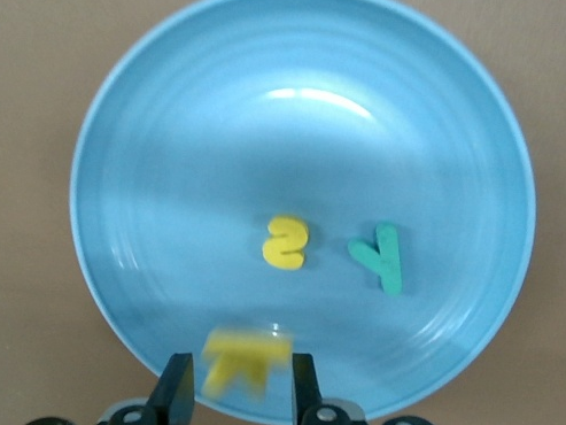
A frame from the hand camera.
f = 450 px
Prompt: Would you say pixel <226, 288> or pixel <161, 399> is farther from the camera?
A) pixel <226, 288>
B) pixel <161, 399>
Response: A

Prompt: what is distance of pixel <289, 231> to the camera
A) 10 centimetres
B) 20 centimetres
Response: B

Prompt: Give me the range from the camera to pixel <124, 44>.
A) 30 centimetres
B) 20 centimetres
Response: B

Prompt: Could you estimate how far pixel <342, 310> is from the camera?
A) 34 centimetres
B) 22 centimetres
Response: B

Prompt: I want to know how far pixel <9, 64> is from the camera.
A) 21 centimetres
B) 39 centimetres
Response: A

